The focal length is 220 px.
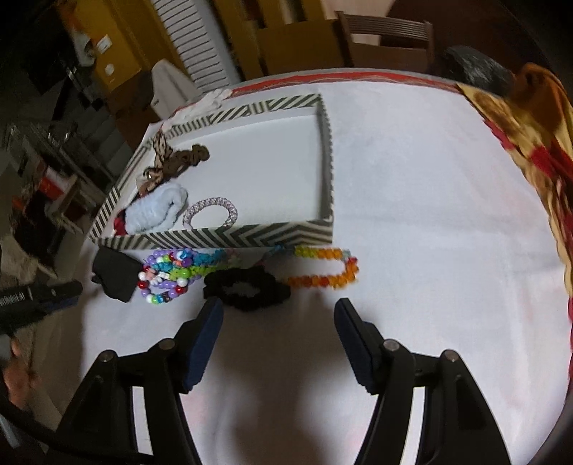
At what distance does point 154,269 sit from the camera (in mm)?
194

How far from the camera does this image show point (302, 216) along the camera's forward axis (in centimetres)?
19.7

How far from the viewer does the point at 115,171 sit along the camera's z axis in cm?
178.0

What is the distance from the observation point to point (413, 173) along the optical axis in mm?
194

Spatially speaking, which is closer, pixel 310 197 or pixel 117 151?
pixel 310 197

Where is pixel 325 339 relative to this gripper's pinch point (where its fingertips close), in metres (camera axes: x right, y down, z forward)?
(0.034, 0.031, 0.015)

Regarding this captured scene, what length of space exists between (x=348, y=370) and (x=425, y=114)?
1.203ft

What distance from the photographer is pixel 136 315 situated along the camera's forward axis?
191mm

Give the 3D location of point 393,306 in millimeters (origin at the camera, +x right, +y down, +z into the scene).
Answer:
(87, 46, 142)

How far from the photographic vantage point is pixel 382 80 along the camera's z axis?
32.5 centimetres

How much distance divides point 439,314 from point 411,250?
0.059m

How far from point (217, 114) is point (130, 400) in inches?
14.20

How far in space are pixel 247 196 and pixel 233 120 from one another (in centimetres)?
16.9

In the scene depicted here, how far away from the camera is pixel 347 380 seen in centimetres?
12.5

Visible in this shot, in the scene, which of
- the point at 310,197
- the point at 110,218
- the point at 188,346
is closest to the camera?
the point at 188,346

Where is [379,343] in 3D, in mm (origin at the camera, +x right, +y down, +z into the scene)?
(42, 40, 75)

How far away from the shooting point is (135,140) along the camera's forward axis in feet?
2.921

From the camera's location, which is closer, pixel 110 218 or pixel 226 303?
pixel 226 303

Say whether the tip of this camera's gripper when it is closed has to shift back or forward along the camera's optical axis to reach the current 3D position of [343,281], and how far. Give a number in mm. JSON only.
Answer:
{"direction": "forward", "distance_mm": 29}

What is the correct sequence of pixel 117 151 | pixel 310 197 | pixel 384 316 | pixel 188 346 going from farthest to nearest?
pixel 117 151
pixel 310 197
pixel 384 316
pixel 188 346

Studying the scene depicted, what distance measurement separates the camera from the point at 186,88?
0.745 m

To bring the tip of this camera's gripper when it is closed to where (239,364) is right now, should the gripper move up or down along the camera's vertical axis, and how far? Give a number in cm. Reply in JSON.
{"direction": "down", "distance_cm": 5.5}

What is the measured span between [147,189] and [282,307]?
0.222 metres

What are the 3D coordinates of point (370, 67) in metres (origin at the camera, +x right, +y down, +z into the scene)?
(0.354, -0.675, 0.568)

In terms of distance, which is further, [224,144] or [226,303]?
[224,144]

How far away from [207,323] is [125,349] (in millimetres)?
173

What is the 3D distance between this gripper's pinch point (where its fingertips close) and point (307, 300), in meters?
0.040
